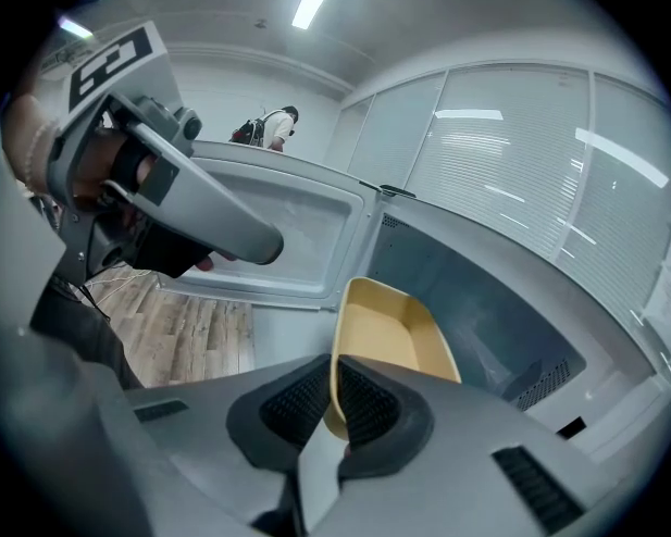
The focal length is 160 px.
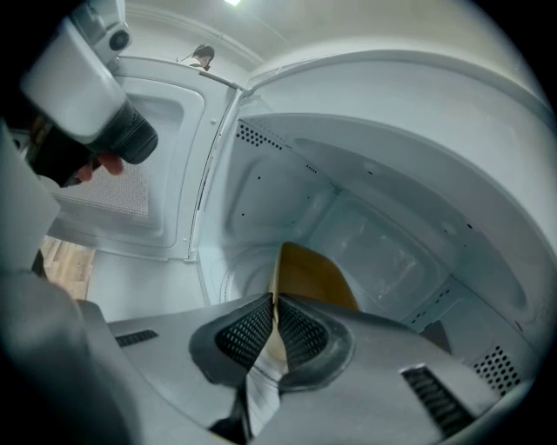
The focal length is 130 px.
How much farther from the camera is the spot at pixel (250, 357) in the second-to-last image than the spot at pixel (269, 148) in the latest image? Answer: 6.9 centimetres
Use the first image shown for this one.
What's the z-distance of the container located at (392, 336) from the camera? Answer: about 17.3 centimetres
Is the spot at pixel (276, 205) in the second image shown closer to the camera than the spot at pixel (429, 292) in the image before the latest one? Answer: yes
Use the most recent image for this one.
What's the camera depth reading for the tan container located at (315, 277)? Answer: about 20.1 centimetres
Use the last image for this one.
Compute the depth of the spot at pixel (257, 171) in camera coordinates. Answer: about 17.0 centimetres
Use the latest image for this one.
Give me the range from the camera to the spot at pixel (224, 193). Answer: about 14.7 centimetres
